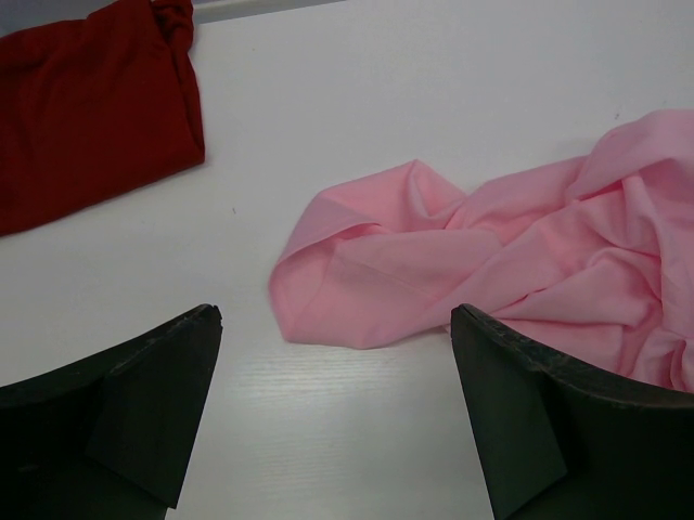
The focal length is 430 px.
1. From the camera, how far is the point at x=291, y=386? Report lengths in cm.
34.7 centimeters.
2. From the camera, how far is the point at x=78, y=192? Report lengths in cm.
41.4 centimeters.
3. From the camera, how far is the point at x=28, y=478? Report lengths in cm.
6.4 centimeters.
